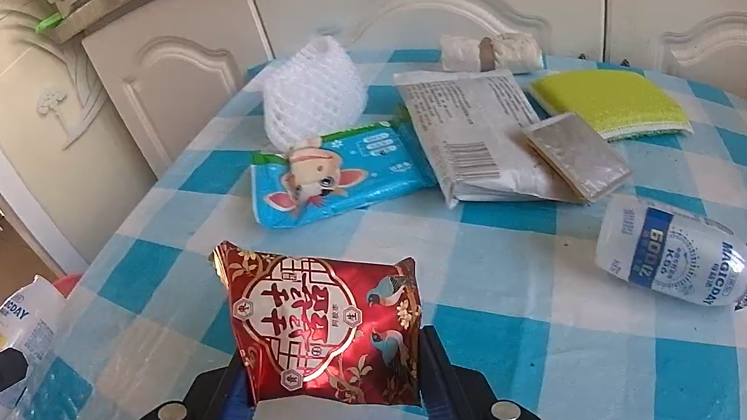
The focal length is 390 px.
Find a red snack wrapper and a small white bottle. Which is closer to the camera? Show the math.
Red snack wrapper: pixel (318, 327), depth ≈ 10.7 cm
Small white bottle: pixel (657, 247), depth ≈ 13.3 cm
Depths: 10.7 < 13.3
Answer: red snack wrapper
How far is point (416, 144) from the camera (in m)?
0.25
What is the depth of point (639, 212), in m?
0.14
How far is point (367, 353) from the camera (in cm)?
10.9
